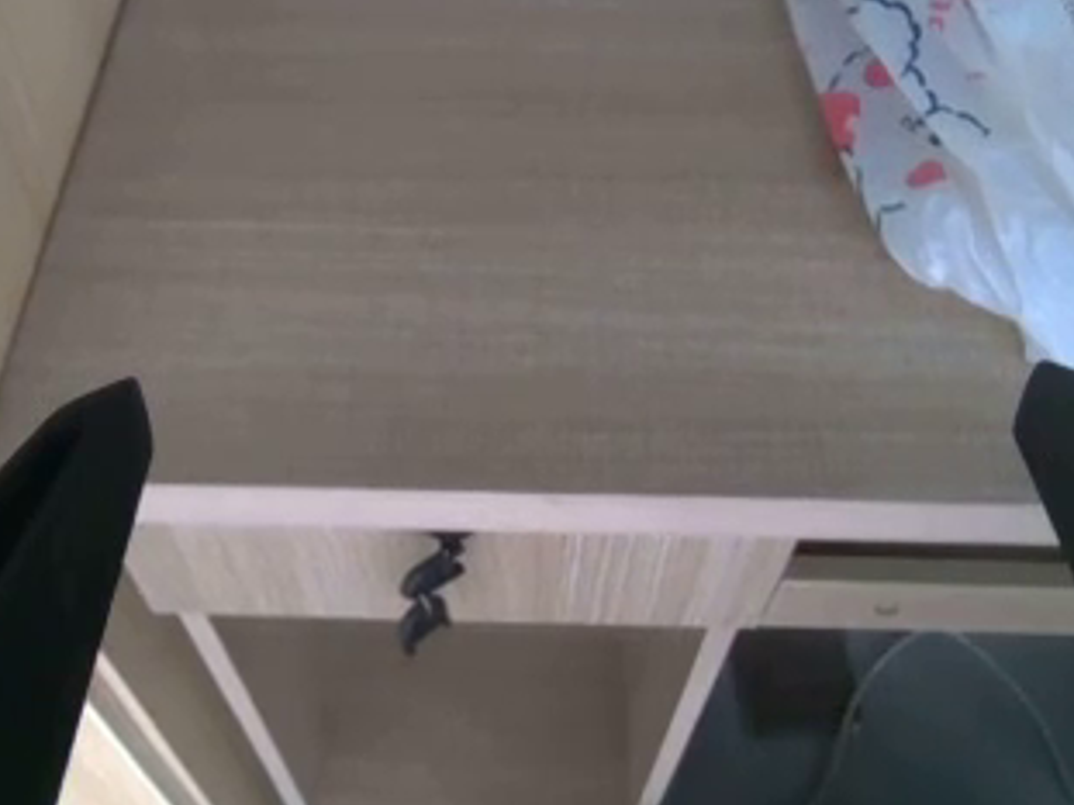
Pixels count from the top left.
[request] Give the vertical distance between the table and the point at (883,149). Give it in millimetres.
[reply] 31
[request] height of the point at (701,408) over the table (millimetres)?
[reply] 0
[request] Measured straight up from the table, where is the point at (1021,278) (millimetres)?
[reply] 39
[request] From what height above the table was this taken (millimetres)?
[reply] 359
